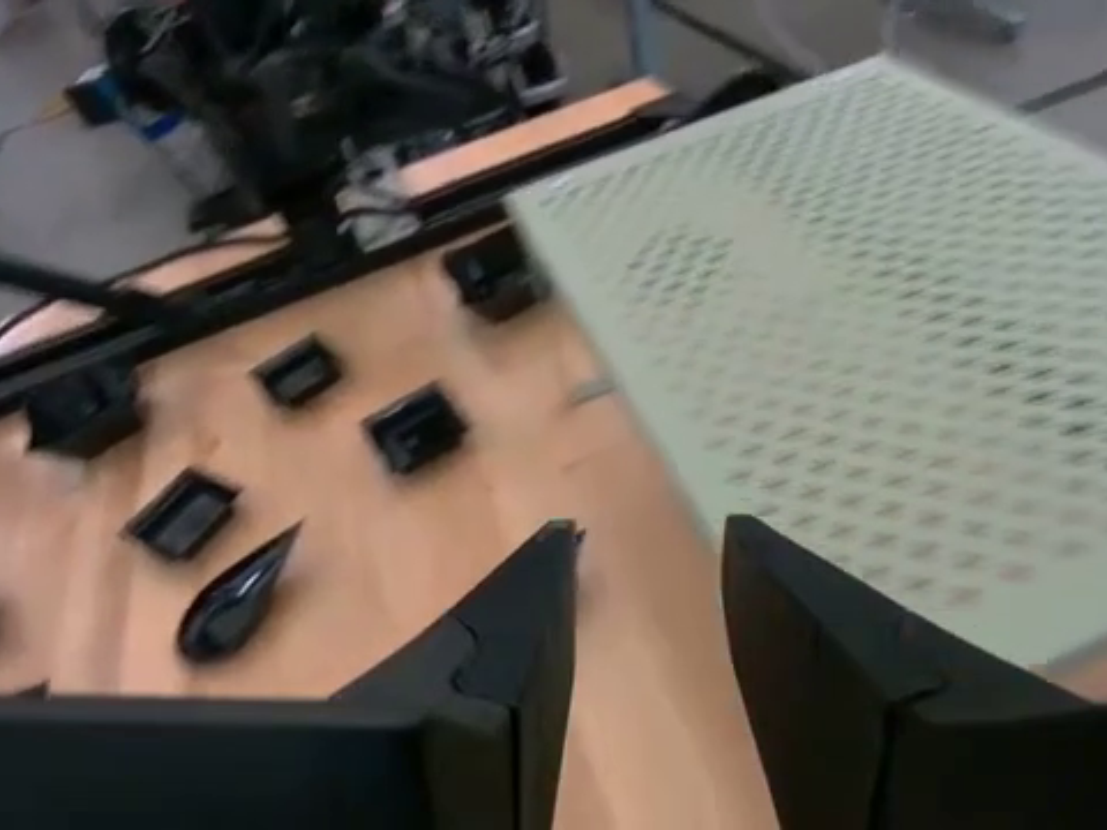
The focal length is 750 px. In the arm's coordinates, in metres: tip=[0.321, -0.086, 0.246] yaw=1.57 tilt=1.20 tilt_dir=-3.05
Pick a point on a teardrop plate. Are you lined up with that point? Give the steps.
Teardrop plate: at (241, 595)
Where the gripper would land if lowered vertically: (715, 798)
Error right in the picture ≈ -0.257 m
Error up in the picture ≈ 0.174 m
Picture right, in the arm's axes = (cos(yaw), sin(yaw)) = (cos(1.57), sin(1.57)) = (0.001, 1.000)
Picture up, in the arm's axes = (-sin(yaw), cos(yaw)) = (-1.000, 0.001)
Move = error right · picture right + error up · picture up = -0.257 · (0.001, 1.000) + 0.174 · (-1.000, 0.001) = (-0.174, -0.257) m
Goal = tip + move = (0.321, -0.086) + (-0.174, -0.257) = (0.147, -0.343) m
Length of the move = √((-0.174)² + (-0.257)²) = 0.310 m
Lined up (within 0.02 m)? 0.310 ≥ 0.02, so no
